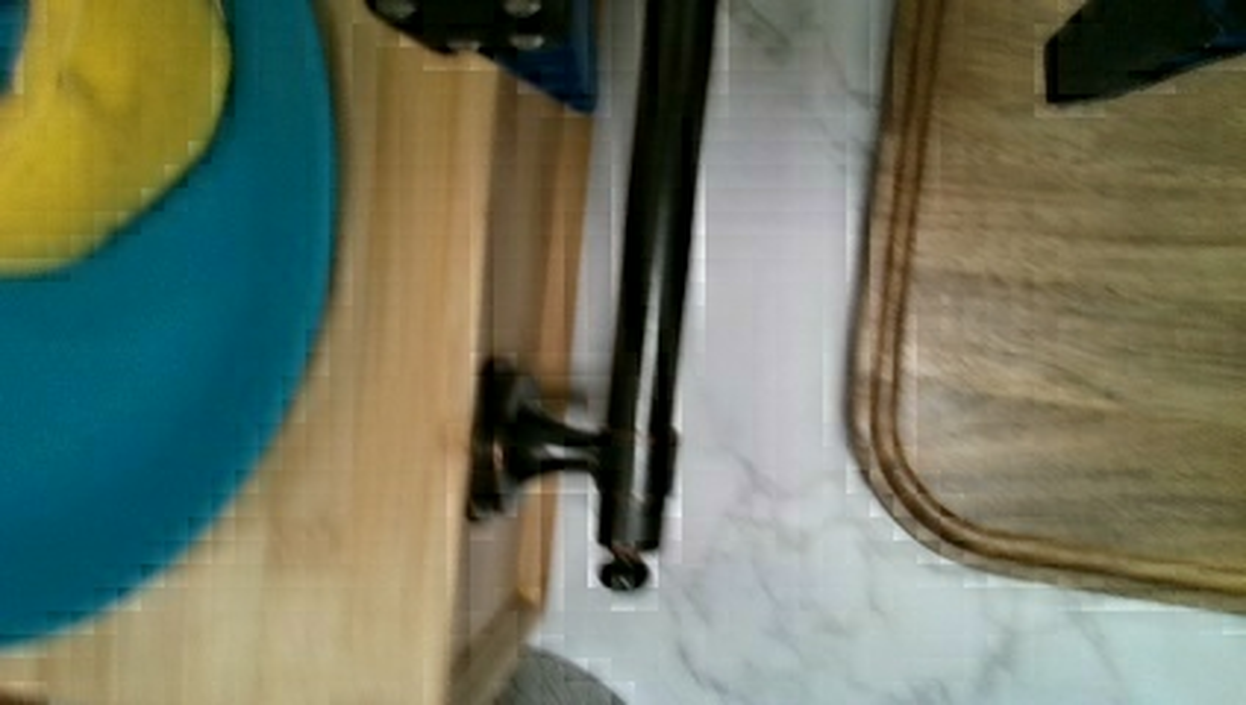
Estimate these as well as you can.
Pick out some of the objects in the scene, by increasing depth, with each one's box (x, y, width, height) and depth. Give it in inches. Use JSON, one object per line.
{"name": "yellow banana", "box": [0, 0, 232, 276], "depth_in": 7.9}
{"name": "wooden drawer", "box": [0, 0, 591, 705], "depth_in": 9.2}
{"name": "blue plate", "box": [0, 0, 335, 643], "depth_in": 9.4}
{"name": "brown wooden tray", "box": [852, 0, 394, 611], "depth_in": 12.7}

